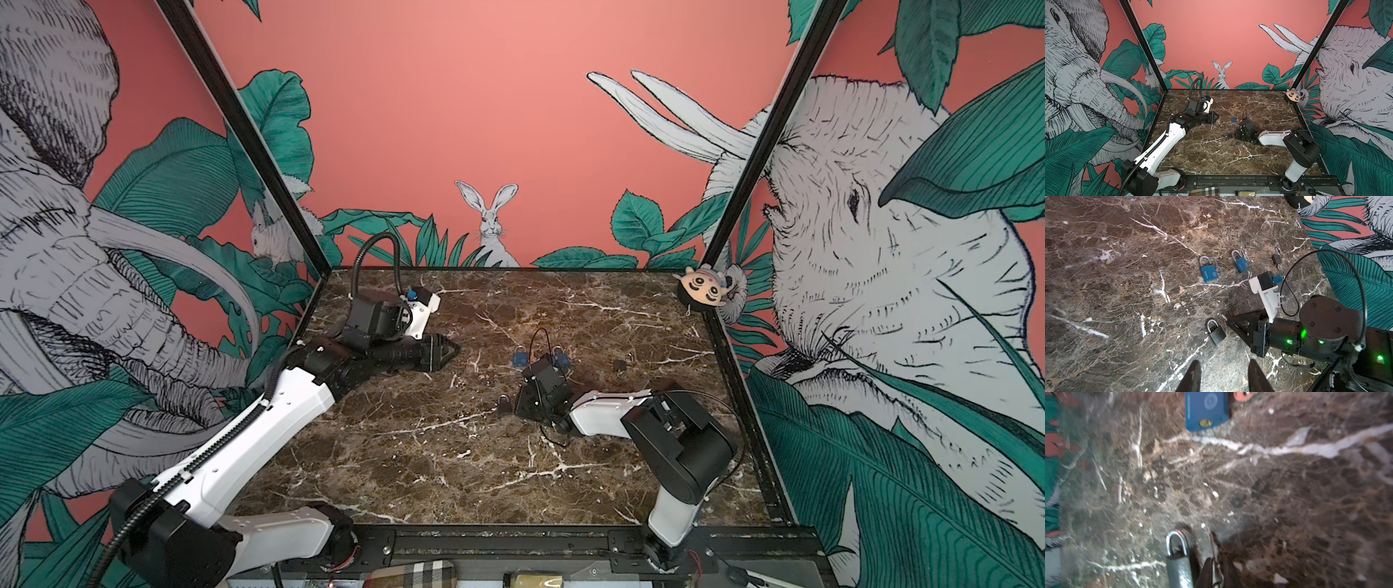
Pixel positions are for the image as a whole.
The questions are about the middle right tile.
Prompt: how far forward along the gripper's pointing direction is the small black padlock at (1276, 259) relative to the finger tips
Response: 40.0 cm ahead.

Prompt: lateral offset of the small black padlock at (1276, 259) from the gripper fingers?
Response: 17.8 cm to the right.

